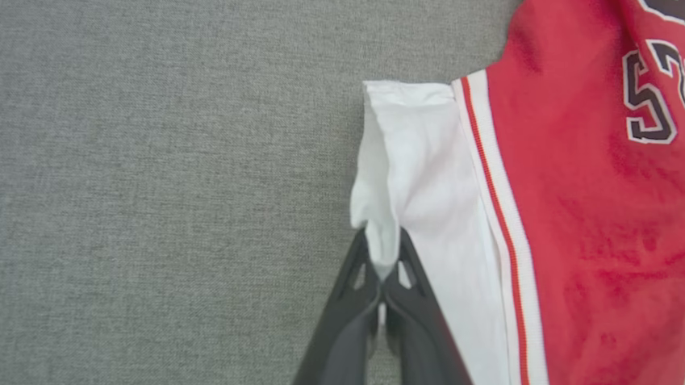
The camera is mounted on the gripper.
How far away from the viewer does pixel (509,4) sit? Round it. 23 centimeters
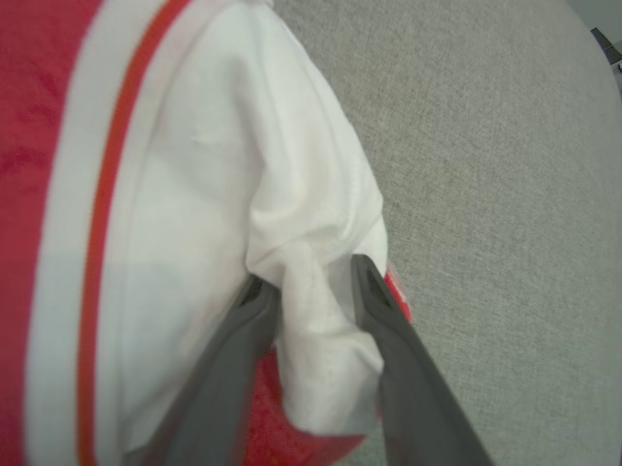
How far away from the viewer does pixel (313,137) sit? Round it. 10 centimeters
